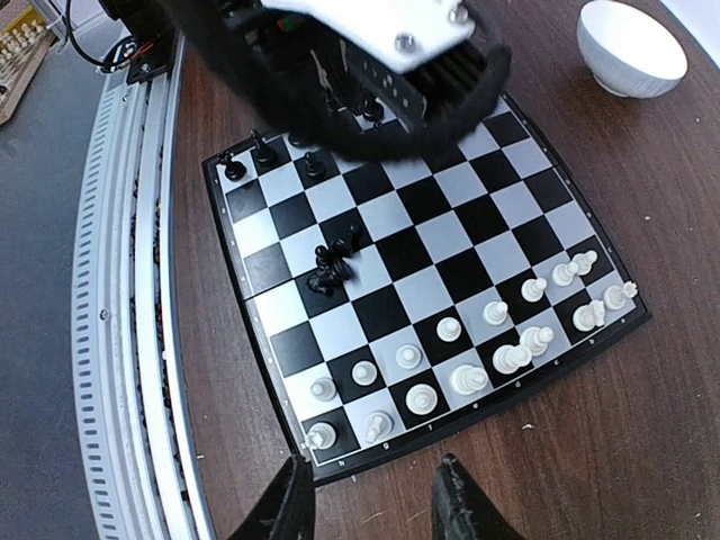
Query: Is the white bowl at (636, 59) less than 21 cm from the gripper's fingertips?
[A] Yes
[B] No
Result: B
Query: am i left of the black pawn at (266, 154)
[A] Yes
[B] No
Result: B
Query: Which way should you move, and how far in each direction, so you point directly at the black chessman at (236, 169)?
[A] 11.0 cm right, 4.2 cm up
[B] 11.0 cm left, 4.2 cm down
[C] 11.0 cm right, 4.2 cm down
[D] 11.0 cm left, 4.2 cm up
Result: D
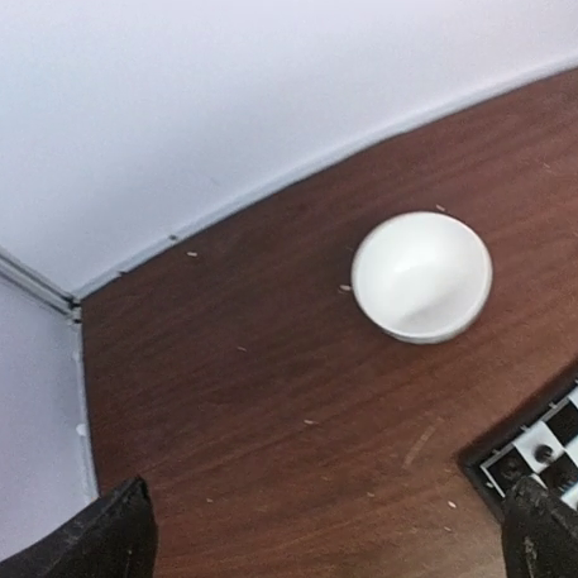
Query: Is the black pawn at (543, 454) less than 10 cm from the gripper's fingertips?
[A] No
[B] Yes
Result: A
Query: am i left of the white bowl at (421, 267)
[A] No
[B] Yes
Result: B
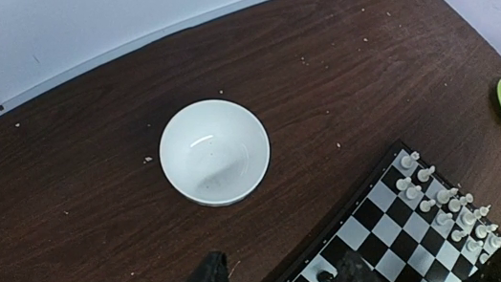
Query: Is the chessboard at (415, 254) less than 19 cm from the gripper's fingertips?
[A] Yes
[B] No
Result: B
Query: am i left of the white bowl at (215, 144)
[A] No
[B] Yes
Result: A
